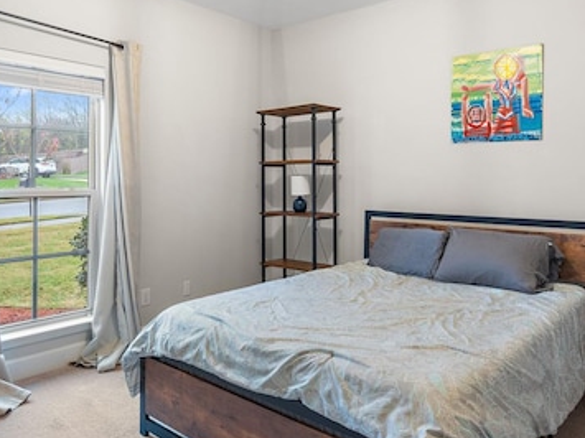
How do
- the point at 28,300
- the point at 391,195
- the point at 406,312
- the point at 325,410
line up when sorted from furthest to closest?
1. the point at 391,195
2. the point at 28,300
3. the point at 406,312
4. the point at 325,410

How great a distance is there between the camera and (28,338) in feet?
10.3

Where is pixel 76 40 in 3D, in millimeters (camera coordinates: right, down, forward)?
(-1428, -1182, 3251)

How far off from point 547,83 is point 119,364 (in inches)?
131

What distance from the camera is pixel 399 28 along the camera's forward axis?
153 inches

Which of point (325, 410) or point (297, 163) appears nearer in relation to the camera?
point (325, 410)

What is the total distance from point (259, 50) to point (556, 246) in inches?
115

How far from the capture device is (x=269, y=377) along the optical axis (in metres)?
1.87

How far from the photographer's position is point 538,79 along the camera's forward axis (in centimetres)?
331

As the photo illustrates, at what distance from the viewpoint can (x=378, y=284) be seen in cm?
310

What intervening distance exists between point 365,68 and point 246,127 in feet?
3.77

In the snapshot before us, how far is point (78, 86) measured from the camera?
10.9 ft

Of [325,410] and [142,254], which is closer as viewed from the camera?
[325,410]

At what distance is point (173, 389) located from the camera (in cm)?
230

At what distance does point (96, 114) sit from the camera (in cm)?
352

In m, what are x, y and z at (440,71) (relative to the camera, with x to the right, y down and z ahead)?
(1.07, -1.07, 3.70)

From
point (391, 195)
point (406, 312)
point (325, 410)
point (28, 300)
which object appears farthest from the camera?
point (391, 195)

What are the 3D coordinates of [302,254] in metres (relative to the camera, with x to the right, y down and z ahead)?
(0.08, 0.31, 4.61)

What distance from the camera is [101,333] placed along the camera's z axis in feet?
11.3

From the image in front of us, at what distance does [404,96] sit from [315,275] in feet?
5.27

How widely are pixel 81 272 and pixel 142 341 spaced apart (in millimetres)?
1417

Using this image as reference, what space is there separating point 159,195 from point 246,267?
3.71 ft

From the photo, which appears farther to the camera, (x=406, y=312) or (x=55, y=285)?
(x=55, y=285)
